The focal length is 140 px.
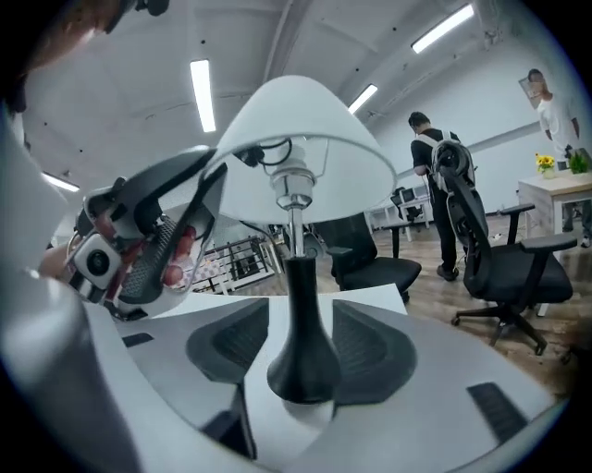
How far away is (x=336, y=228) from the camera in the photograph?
1144 mm

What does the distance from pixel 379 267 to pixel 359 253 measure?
0.687 ft

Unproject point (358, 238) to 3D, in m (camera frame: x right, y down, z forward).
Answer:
(0.523, 0.056, 1.145)

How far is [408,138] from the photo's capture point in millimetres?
2447

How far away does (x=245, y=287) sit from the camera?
2934mm

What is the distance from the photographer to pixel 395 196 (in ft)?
8.92

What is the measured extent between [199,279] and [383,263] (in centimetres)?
233.7

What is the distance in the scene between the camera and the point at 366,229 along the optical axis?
118.0 cm

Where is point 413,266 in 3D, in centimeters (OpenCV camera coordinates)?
(78.2, 23.3, 77.9)

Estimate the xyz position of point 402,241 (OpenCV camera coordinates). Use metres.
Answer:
(2.159, 0.192, 2.479)

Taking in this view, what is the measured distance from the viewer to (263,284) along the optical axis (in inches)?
112.20

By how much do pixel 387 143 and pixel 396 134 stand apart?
0.36 m

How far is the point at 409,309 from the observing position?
0.93 meters

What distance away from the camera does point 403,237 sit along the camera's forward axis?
2.65m

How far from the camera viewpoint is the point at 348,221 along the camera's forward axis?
117.2 centimetres
